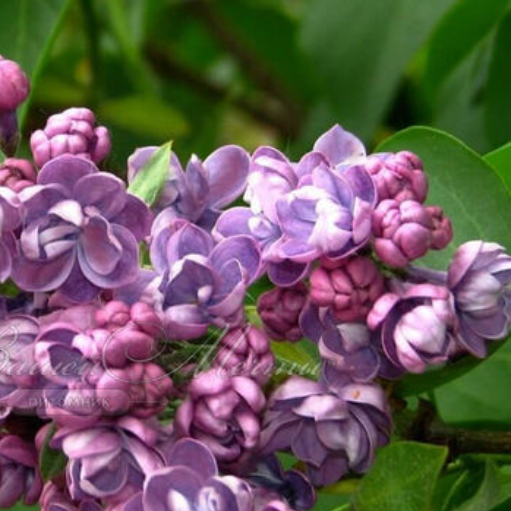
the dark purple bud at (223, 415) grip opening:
1.5cm
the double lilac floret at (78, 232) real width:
2.2cm
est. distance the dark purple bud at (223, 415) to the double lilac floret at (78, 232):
3.7cm
